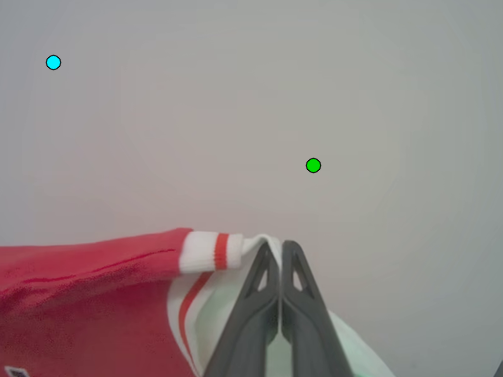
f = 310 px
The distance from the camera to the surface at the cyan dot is 28.4 centimeters.
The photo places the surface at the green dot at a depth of 27.7 centimeters.
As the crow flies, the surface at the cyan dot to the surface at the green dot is 24.2 centimeters.
